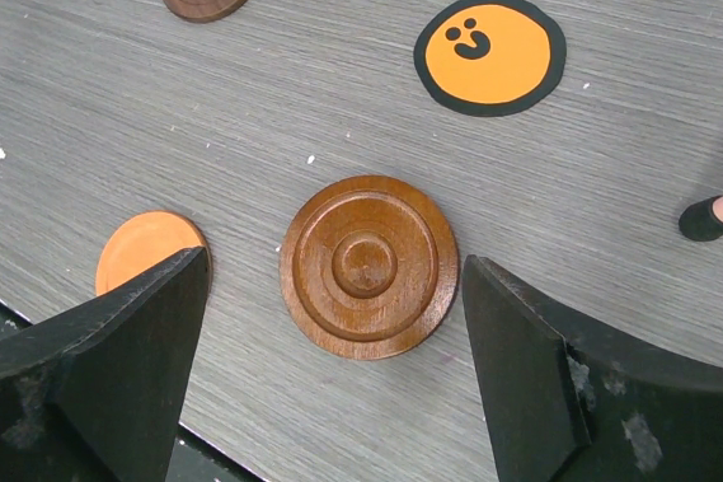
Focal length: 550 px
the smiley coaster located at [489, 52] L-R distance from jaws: 9.4 cm to the right
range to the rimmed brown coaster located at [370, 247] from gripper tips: 18.1 cm
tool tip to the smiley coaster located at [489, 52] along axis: 20.4 cm
